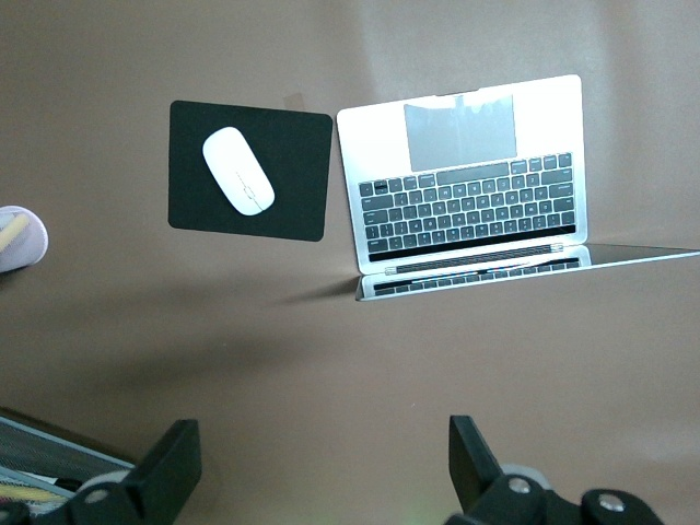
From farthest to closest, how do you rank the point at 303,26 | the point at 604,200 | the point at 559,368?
the point at 559,368, the point at 604,200, the point at 303,26

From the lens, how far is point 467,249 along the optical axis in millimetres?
557

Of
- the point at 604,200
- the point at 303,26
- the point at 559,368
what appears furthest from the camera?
the point at 559,368

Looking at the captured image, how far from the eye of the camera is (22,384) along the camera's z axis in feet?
1.984

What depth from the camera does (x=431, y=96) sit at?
52.3cm

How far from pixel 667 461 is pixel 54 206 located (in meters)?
0.933

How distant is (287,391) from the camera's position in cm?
60.2

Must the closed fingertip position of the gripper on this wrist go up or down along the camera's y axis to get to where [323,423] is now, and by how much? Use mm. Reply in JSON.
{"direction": "down", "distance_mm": 164}

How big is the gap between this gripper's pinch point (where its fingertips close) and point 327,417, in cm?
47.2

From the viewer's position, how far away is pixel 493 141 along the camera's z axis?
0.531 m

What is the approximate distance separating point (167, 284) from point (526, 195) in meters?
0.490

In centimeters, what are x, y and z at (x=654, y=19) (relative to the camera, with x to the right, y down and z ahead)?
(36.1, -29.8, 50.6)

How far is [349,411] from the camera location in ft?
1.992

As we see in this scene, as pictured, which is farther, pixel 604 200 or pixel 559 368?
pixel 559 368

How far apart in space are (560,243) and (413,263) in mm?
195

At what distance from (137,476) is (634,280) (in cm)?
63.0

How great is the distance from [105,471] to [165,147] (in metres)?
0.450

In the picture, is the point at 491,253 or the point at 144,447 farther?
the point at 144,447

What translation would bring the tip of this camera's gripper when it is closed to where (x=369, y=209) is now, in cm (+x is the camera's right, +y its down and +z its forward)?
(3.1, -13.7, 38.4)

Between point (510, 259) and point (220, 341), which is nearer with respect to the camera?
point (510, 259)

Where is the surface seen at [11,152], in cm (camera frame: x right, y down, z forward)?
(-44.2, -14.8, 54.3)

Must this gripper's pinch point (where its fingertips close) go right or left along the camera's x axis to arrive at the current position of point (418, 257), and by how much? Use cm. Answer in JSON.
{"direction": "right", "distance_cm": 9.6}

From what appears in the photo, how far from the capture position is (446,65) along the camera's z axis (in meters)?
0.519

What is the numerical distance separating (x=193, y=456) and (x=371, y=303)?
0.440 m

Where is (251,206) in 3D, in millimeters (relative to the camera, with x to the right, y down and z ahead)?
(-130, -77, 536)

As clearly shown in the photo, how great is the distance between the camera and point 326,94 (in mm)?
527

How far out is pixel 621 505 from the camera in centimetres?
9.3
